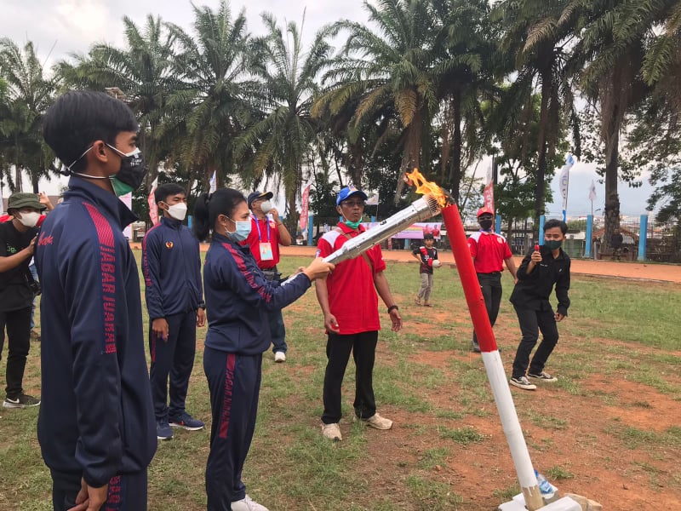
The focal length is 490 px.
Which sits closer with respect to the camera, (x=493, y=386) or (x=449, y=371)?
(x=493, y=386)

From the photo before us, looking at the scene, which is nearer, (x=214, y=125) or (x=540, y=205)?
(x=540, y=205)

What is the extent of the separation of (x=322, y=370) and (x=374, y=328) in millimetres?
1962

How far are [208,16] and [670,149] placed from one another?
25639mm

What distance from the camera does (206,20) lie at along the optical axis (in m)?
28.6

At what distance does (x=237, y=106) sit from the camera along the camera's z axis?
29.2 metres

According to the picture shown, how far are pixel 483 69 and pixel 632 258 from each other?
11363 mm

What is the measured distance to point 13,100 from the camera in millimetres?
33562

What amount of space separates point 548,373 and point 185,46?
97.7 feet

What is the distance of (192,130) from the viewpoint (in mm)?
27734

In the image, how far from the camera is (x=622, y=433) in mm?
4082

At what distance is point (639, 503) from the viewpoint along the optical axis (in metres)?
3.05

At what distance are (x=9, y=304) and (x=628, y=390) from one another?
614 cm

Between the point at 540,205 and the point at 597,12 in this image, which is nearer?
the point at 597,12

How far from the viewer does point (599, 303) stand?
416 inches

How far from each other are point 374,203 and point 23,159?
1002 inches

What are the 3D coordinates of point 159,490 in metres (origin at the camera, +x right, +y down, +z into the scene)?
(-1.16, 1.51, 3.13)

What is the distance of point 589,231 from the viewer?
75.0 ft

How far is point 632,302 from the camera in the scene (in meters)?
10.7

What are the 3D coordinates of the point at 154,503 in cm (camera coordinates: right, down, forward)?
(-114, 152, 298)

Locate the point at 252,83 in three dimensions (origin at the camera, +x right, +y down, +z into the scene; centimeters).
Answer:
(-528, -1028, 2920)

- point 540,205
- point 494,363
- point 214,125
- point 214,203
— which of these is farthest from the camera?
point 214,125

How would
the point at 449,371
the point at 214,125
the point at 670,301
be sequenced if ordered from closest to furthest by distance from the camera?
the point at 449,371 → the point at 670,301 → the point at 214,125
